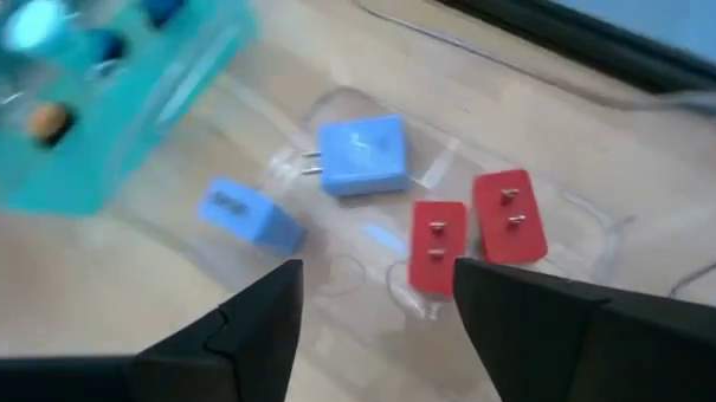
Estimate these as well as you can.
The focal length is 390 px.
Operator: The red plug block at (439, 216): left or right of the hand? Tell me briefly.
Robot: Right.
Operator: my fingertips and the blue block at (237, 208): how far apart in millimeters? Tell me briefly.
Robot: That's about 141 millimeters.
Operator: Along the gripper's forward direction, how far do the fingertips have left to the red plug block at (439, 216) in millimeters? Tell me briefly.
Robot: Looks like 86 millimeters.
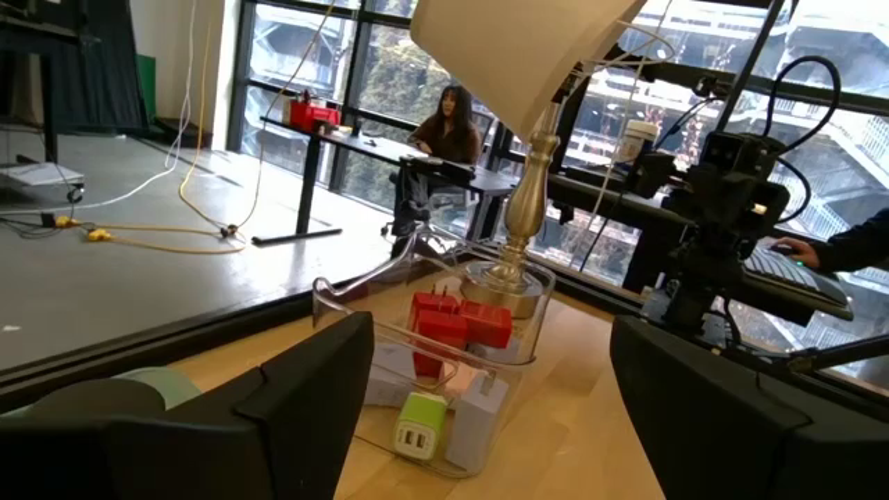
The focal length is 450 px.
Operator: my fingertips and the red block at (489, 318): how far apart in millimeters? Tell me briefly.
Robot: That's about 356 millimeters.
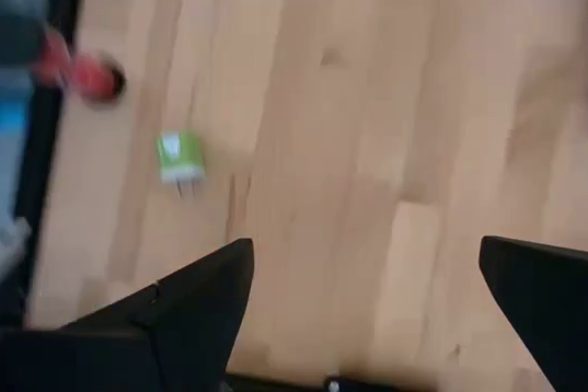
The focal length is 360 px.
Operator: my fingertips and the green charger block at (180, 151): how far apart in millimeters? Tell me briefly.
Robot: That's about 251 millimeters.
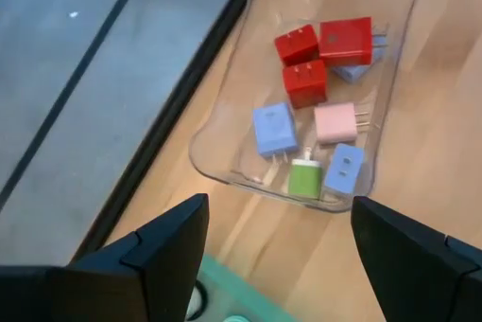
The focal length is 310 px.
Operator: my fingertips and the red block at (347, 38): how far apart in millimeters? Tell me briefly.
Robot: That's about 278 millimeters.
